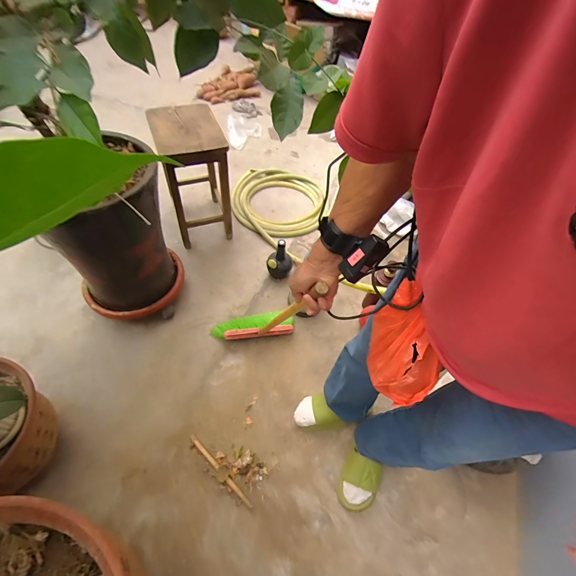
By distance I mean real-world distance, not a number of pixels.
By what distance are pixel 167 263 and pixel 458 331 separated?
38.56 inches

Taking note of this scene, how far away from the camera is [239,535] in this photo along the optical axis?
78.4 cm

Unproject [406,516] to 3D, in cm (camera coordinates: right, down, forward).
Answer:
(32.1, 61.6, 83.9)

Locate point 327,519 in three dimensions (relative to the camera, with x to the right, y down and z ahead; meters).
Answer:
(0.104, 0.610, 0.819)

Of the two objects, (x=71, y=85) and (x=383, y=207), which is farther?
(x=383, y=207)

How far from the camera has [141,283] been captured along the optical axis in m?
1.081

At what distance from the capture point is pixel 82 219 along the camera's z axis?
2.474 feet

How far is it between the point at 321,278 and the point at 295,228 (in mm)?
989

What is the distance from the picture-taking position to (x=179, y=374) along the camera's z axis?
1017 millimetres

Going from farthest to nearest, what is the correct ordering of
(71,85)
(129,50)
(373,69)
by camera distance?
1. (129,50)
2. (71,85)
3. (373,69)

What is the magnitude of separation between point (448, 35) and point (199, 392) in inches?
40.18

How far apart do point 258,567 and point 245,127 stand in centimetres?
207.1

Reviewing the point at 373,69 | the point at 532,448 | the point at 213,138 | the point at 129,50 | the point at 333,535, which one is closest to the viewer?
the point at 373,69

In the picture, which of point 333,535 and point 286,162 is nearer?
point 333,535

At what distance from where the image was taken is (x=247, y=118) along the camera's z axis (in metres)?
2.006

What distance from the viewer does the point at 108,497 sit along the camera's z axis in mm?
806

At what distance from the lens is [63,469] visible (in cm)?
83.5

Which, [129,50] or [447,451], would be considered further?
[447,451]

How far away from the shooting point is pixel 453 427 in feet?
1.731

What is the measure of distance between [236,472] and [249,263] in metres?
0.785

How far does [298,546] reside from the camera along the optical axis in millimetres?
777

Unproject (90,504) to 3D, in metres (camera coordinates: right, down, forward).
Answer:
(-0.504, 0.551, 0.791)

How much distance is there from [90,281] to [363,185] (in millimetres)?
920
